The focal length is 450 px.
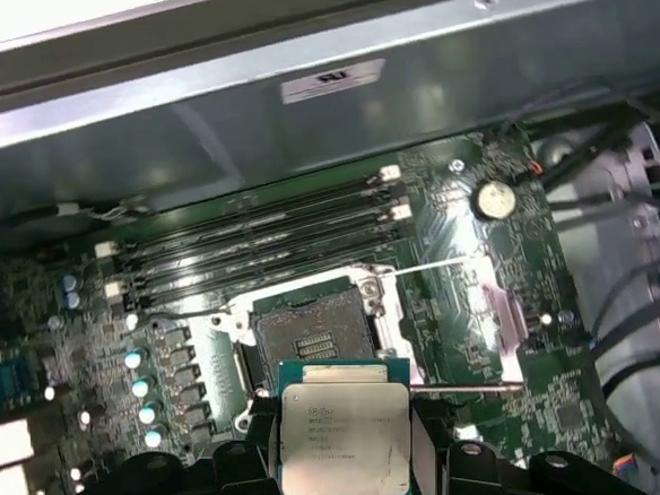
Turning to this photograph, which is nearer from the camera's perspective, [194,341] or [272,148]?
[272,148]

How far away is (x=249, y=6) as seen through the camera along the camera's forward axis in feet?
0.298

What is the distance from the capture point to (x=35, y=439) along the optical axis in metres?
0.206

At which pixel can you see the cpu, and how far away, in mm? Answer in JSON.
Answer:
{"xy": [345, 431], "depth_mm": 149}

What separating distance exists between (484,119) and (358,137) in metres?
0.078

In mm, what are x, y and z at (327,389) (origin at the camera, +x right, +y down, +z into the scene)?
(-1, 48, 150)

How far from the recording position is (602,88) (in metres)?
0.233

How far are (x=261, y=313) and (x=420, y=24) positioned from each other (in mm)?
173

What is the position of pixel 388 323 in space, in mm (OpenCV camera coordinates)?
(30, 40, 235)

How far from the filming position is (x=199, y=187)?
0.711 feet

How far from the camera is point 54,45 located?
8.8cm

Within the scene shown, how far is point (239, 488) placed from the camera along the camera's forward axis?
93 mm

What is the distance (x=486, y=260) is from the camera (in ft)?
0.807

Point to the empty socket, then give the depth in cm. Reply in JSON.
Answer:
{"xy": [318, 335], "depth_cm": 23.6}

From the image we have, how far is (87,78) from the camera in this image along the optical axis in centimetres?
8.9

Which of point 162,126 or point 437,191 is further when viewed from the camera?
point 437,191

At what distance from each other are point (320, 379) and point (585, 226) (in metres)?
0.199

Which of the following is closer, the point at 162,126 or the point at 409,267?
the point at 162,126

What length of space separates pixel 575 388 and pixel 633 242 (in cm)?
9.3
